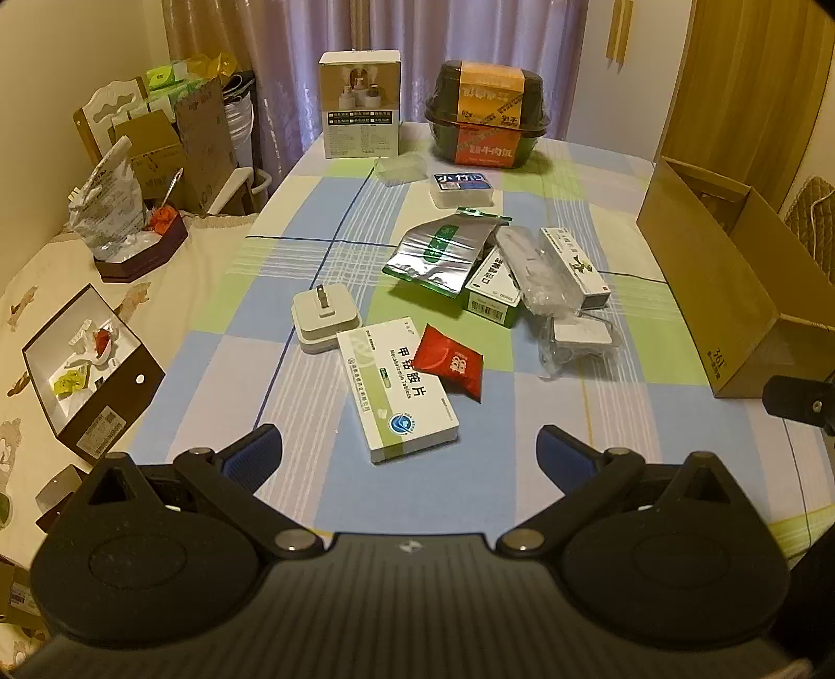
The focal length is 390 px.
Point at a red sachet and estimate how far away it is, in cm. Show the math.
Location: (452, 363)
Endpoints: (418, 345), (481, 378)
Span in pixels = √((481 − 418)² + (378 − 345)²) = 71 px
Actual span ≈ 6.1 cm
Distance = focal length × actual span ÷ span in pixels = 390 × 6.1 ÷ 71 = 33.5 cm
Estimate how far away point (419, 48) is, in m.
1.262
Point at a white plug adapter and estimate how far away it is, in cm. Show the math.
Location: (326, 319)
Endpoints: (294, 327), (356, 307)
Span in pixels = √((356 − 294)² + (327 − 307)²) = 65 px
Actual span ≈ 6.2 cm
Distance = focal length × actual span ÷ span in pixels = 390 × 6.2 ÷ 65 = 37.2 cm
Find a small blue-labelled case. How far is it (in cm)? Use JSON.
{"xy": [462, 188], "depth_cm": 51.7}
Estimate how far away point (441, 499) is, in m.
0.274
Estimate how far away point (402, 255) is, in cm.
40.2
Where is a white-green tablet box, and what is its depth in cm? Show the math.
Location: (400, 389)
Endpoints: (355, 399), (435, 376)
Span in pixels = √((435 − 355)² + (399 − 376)²) = 83 px
Actual span ≈ 6.7 cm
Distance = focal length × actual span ÷ span in pixels = 390 × 6.7 ÷ 83 = 31.5 cm
